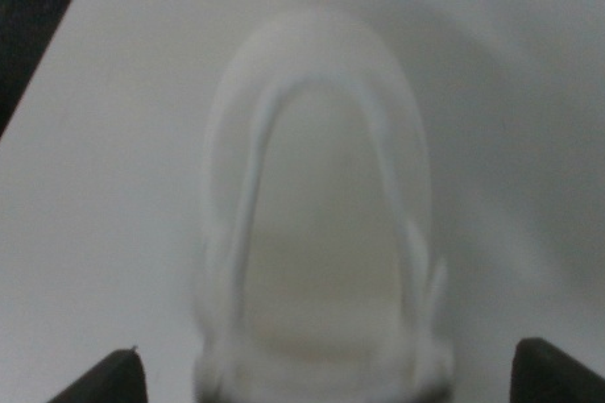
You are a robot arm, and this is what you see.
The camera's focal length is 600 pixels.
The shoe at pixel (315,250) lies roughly 40 millimetres from the fingertips.
